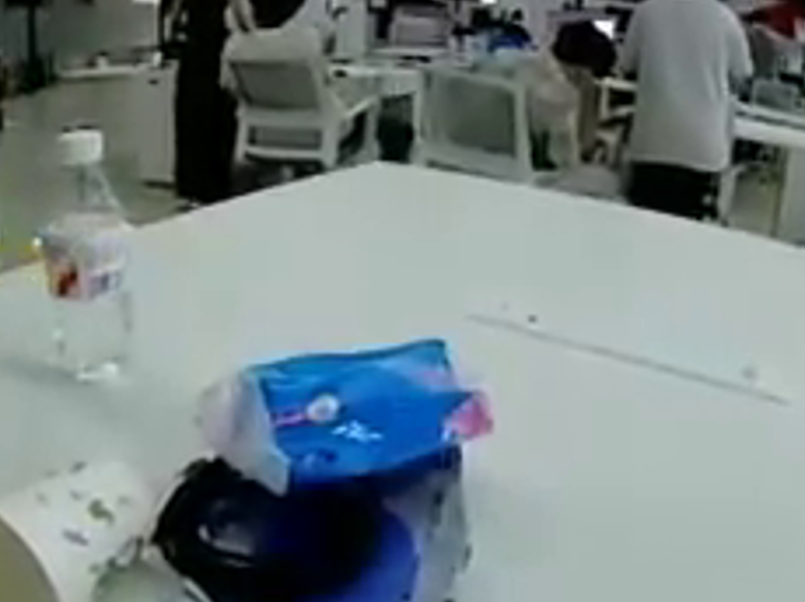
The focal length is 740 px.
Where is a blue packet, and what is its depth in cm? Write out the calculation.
Pixel: (327, 418)
Opposite edges: (209, 436), (482, 394)
Size in pixels = √((482 − 209)² + (436 − 394)²) = 276 px
Actual size ≈ 14.4 cm
Distance = focal length × actual size / size in pixels = 740 × 14.4 / 276 = 38.6 cm
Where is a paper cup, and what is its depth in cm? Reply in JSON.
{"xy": [29, 551], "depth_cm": 26.6}
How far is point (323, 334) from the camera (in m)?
0.614
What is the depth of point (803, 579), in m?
0.345
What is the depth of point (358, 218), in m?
0.959
